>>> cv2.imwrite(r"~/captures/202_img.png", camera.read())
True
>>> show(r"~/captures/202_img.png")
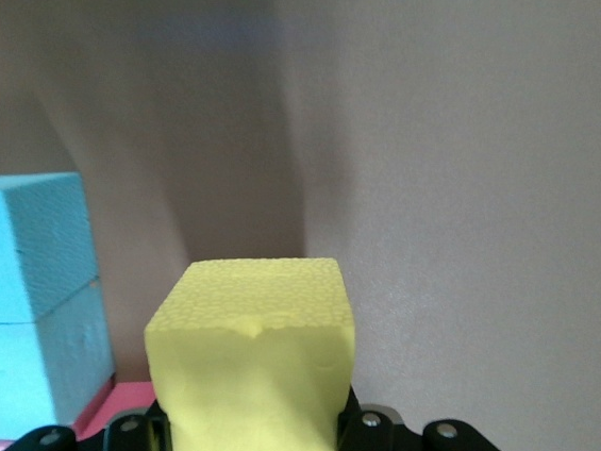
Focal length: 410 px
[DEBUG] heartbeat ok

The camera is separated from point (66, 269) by 19.5 cm.
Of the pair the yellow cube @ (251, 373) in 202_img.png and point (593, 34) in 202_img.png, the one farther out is point (593, 34) in 202_img.png.
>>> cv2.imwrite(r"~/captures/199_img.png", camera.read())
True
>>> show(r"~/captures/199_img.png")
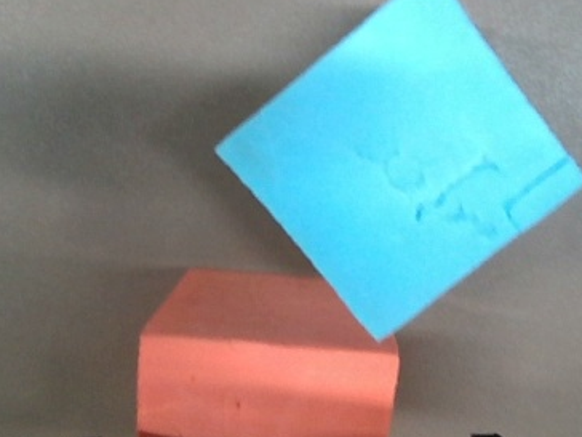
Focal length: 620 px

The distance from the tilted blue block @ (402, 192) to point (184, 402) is 7.1 cm.
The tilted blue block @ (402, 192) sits 13.7 cm from the camera.
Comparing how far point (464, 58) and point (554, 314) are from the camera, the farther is point (554, 314).
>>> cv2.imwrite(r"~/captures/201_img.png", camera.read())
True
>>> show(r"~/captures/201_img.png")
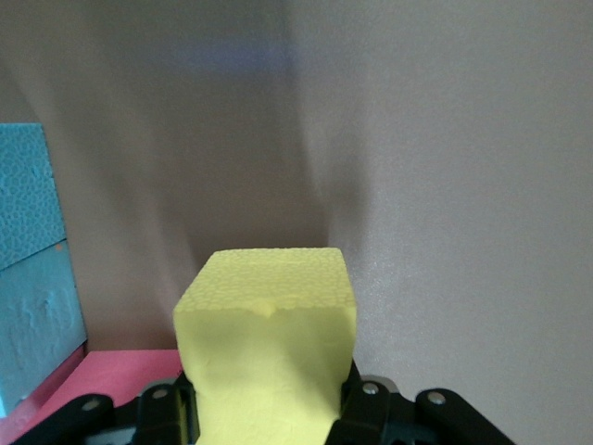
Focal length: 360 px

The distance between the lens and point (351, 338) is 11.2 cm.
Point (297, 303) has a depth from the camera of 11.2 cm.
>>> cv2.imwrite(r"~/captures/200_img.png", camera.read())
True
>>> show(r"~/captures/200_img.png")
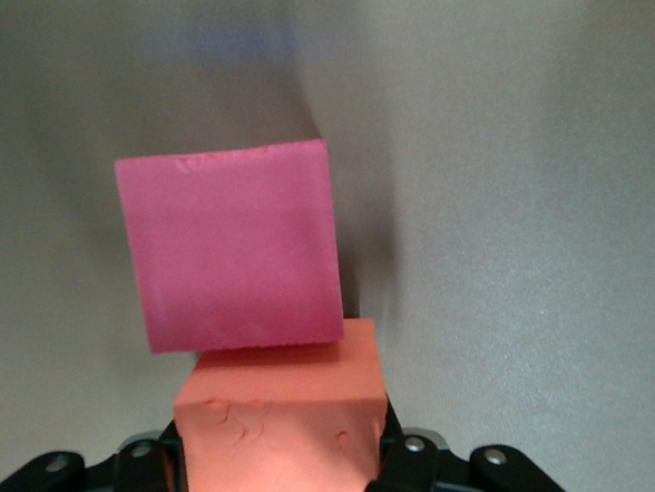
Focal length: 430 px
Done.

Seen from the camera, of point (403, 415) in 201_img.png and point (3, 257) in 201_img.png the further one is point (3, 257) in 201_img.png.
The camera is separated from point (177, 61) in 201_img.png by 16.3 cm.
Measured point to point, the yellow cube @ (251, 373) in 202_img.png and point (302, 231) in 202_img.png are 11.3 cm apart.
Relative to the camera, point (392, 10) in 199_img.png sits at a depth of 12.9 cm.
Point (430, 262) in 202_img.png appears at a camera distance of 21.9 cm.
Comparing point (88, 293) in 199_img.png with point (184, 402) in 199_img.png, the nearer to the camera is point (184, 402) in 199_img.png.
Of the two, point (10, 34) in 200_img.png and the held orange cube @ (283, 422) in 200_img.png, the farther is point (10, 34) in 200_img.png.
